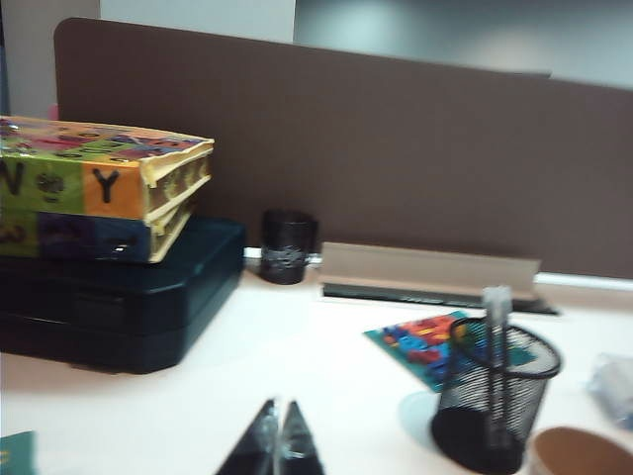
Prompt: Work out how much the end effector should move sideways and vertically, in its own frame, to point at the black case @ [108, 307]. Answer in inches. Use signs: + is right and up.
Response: -7.5, -6.9

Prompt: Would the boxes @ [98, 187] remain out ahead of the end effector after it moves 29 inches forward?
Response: no

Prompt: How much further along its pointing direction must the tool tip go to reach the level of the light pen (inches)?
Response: 9.4

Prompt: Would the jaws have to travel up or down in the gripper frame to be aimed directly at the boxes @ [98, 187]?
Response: down

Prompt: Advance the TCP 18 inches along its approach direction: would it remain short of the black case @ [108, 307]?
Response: no

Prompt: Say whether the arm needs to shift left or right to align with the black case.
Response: left

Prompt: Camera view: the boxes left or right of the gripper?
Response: left

